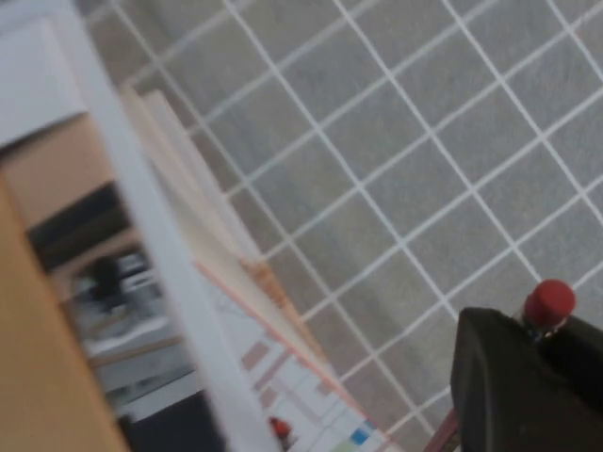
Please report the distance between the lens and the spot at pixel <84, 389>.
around 0.252 meters
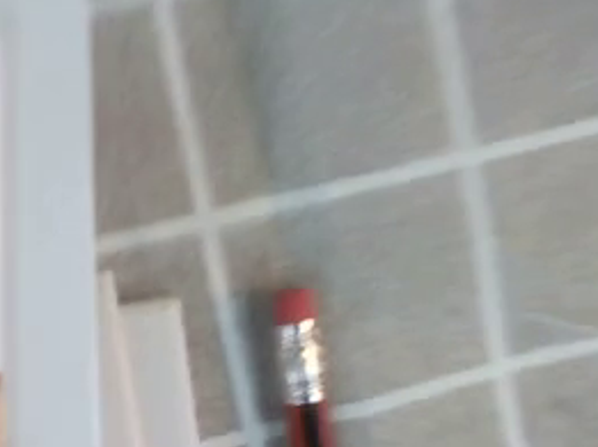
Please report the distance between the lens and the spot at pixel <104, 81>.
around 0.239 meters
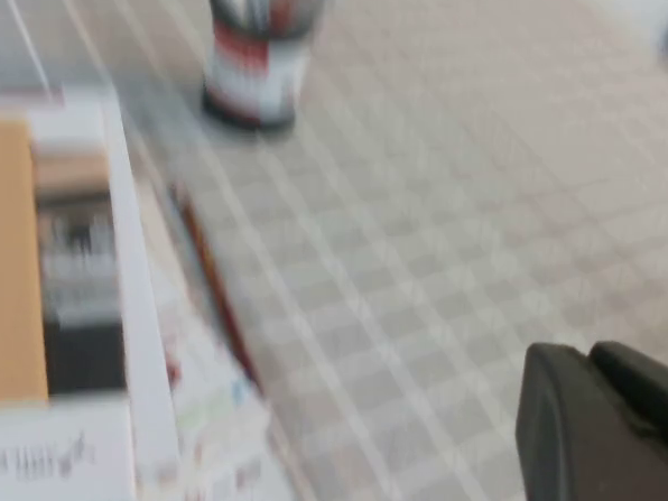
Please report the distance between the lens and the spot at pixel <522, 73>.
around 0.774 meters
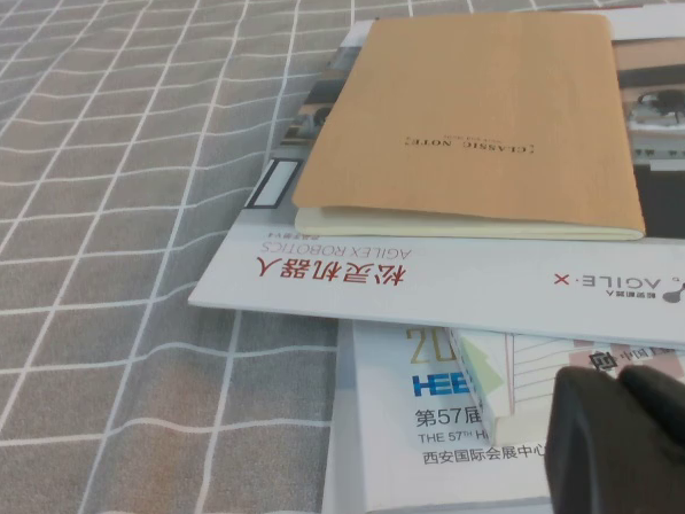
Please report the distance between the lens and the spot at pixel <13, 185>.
around 0.438 meters
